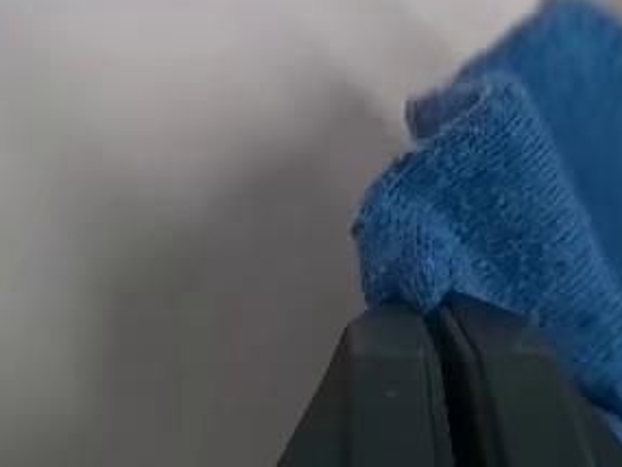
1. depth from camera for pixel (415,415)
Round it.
3 inches
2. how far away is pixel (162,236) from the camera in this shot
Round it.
5 inches
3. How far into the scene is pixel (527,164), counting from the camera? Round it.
4 inches
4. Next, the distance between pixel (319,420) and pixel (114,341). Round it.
2 inches
